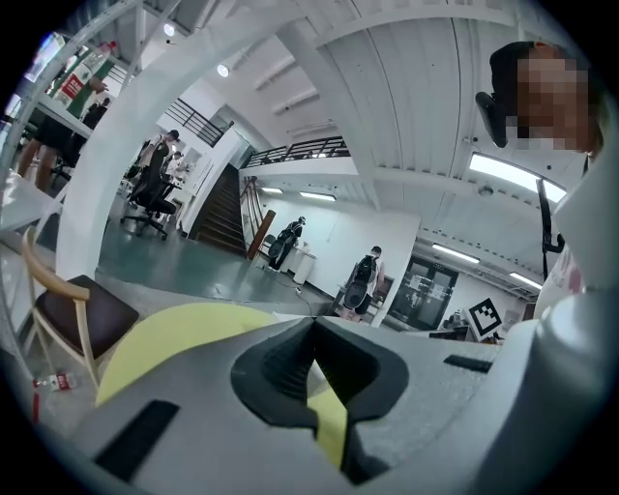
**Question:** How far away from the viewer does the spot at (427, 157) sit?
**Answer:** It's about 1537 millimetres away.

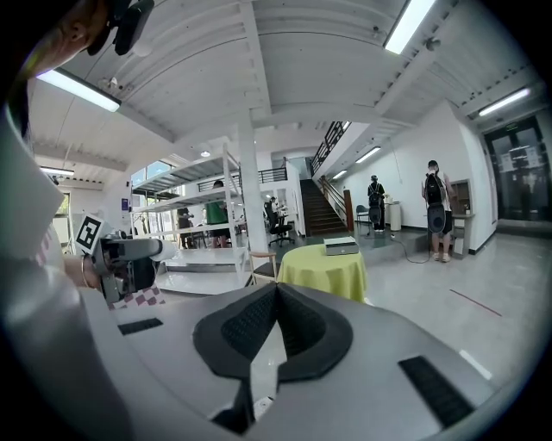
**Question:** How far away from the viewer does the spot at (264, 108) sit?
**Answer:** It's about 1674 millimetres away.

